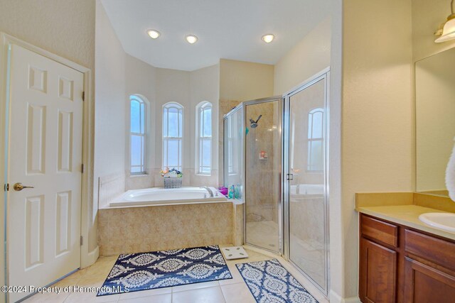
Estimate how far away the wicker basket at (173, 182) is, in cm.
363.5
